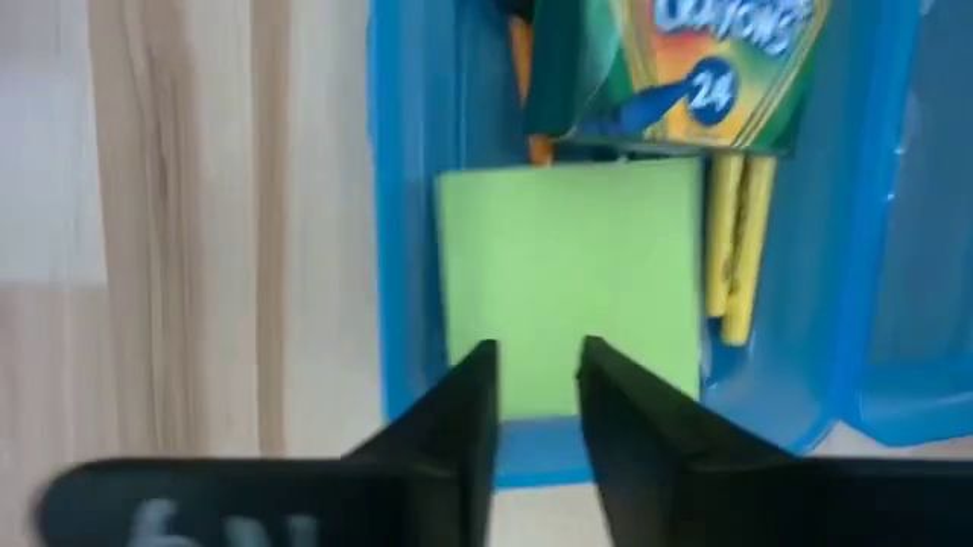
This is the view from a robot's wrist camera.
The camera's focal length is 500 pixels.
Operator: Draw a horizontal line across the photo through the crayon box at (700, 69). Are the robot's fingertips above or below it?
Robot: Below
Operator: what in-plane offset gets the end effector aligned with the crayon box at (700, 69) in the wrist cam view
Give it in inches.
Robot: Right: 1.5 inches, up: 2.4 inches
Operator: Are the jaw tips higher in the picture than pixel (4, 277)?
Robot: No
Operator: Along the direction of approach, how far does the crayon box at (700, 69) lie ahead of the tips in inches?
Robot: About 1.1 inches
